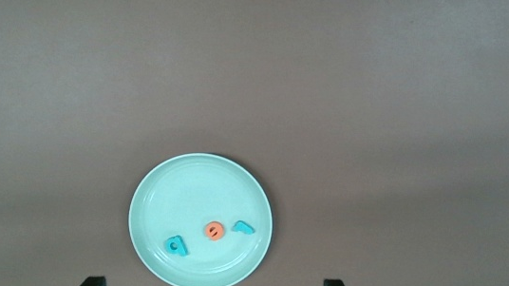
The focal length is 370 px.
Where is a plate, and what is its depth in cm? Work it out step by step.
Location: (200, 213)
Endpoints: (129, 222), (272, 222)
Size in the image = 272 − 129 = 143 px
Actual size ≈ 19.7 cm
Depth = focal length × actual size / size in the image = 370 × 19.7 / 143 = 51.0 cm
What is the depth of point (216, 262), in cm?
53.1
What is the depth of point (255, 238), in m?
0.518
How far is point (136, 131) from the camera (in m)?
0.511
